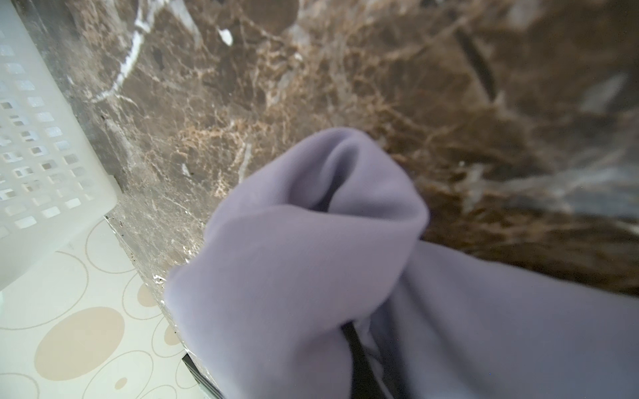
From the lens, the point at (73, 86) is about 7 in away.
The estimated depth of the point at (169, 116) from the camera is 5 in.
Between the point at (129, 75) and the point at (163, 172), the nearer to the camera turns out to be the point at (129, 75).
